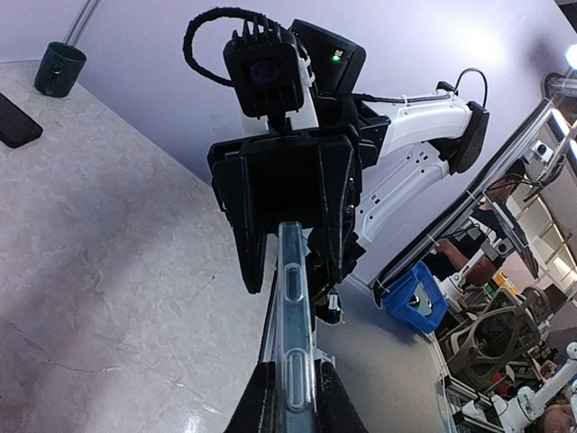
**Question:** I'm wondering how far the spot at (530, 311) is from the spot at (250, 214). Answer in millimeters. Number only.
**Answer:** 2261

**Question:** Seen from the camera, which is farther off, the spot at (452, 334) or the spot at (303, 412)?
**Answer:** spot at (452, 334)

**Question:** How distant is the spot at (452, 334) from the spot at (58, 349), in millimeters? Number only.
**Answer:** 2458

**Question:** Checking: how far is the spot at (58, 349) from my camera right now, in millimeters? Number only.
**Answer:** 212

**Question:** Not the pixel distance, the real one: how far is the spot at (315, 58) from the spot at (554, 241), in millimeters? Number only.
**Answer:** 5562

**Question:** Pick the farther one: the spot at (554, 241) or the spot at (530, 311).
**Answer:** spot at (554, 241)

